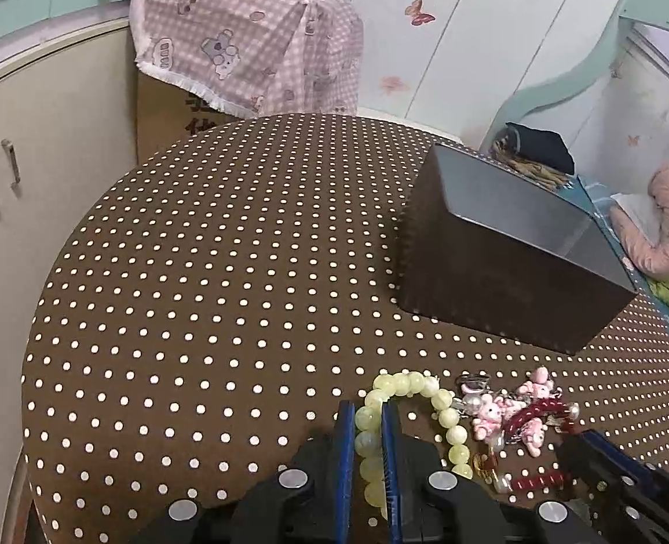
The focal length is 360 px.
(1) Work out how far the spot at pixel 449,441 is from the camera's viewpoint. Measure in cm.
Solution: 14.0 centimeters
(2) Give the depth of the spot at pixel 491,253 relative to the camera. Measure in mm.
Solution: 165 millimeters
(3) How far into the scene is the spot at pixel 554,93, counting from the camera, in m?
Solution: 1.263 meters
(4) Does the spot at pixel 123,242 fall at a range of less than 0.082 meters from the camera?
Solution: No
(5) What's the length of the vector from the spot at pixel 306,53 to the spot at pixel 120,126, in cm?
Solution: 52.3 centimeters
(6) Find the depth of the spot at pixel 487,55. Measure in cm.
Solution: 124.7 centimeters
